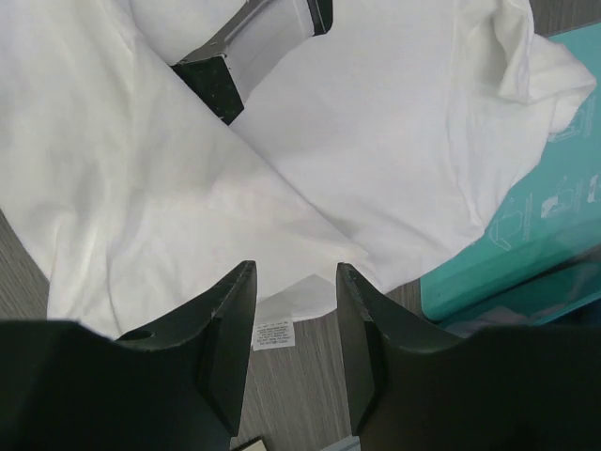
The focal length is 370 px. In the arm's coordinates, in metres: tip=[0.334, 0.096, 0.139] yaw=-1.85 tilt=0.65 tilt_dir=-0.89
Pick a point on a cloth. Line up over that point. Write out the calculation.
Cloth: pixel (134, 197)
Going straight down, the gripper lands at: (229, 196)
Gap right in the image ≈ -0.059 m
Gap up in the image ≈ 0.005 m
Image right, in the arm's axes = (cos(yaw), sin(yaw)) = (cos(-1.85), sin(-1.85)) = (-0.276, -0.961)
Image up, in the arm's axes = (-sin(yaw), cos(yaw)) = (0.961, -0.276)
Move = gap right * image right + gap up * image up = -0.059 * (-0.276, -0.961) + 0.005 * (0.961, -0.276) = (0.021, 0.055) m
New position = tip + move = (0.334, 0.096) + (0.021, 0.055) = (0.355, 0.151) m
Distance to move = sqrt(0.021^2 + 0.055^2) = 0.059 m
Lined up already (within 0.02 m)? 0.059 >= 0.02, so no
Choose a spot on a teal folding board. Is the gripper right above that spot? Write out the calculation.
Teal folding board: pixel (546, 223)
Going straight down, the gripper lands at: (229, 196)
Gap right in the image ≈ 0.340 m
Gap up in the image ≈ -0.064 m
Image right, in the arm's axes = (cos(yaw), sin(yaw)) = (cos(-1.85), sin(-1.85)) = (-0.276, -0.961)
Image up, in the arm's axes = (-sin(yaw), cos(yaw)) = (0.961, -0.276)
Move = gap right * image right + gap up * image up = 0.340 * (-0.276, -0.961) + (-0.064) * (0.961, -0.276) = (-0.155, -0.309) m
New position = tip + move = (0.334, 0.096) + (-0.155, -0.309) = (0.179, -0.213) m
Distance to move = sqrt((-0.155)^2 + (-0.309)^2) = 0.346 m
Lined up (within 0.02 m)? 0.346 >= 0.02, so no
